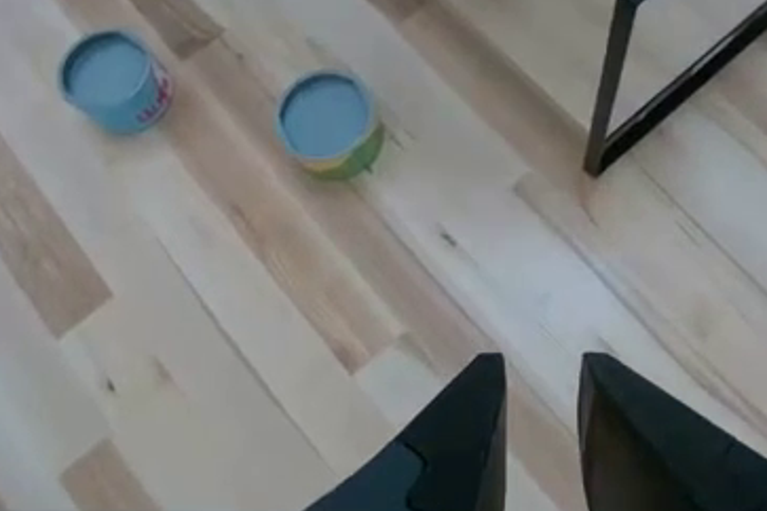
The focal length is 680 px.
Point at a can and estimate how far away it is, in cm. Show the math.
Position in the image: (113, 74)
Edge pixels: (72, 47), (163, 116)
Size in pixels = √((163 - 72)² + (116 - 47)²) = 114 px
Physical size ≈ 7.7 cm
Distance from the camera = focal length × physical size / size in pixels = 680 × 7.7 / 114 = 45.9 cm
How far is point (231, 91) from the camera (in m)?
0.49
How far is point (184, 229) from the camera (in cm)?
46.1
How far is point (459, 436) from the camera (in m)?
0.07
